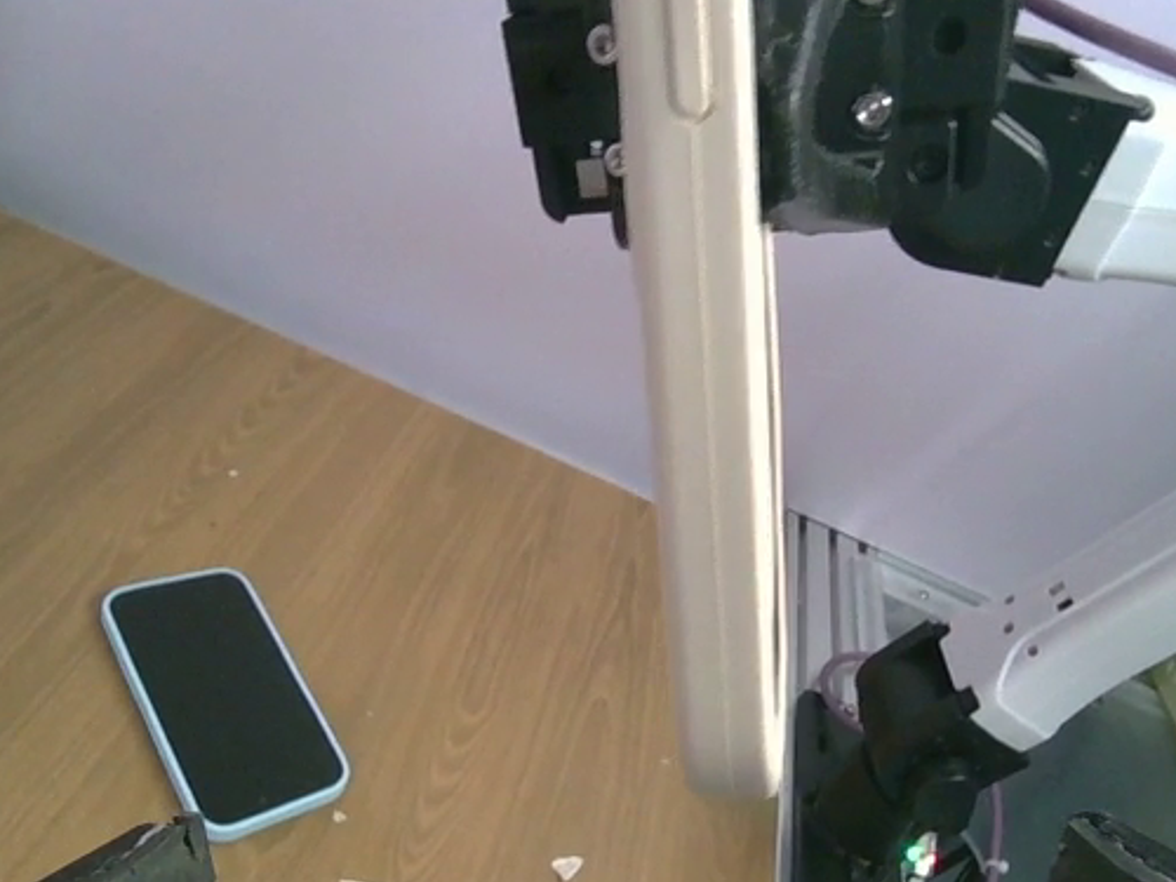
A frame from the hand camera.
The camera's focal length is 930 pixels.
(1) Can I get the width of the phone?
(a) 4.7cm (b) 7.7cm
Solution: (b) 7.7cm
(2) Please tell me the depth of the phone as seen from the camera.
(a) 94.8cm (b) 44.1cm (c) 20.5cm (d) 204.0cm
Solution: (b) 44.1cm
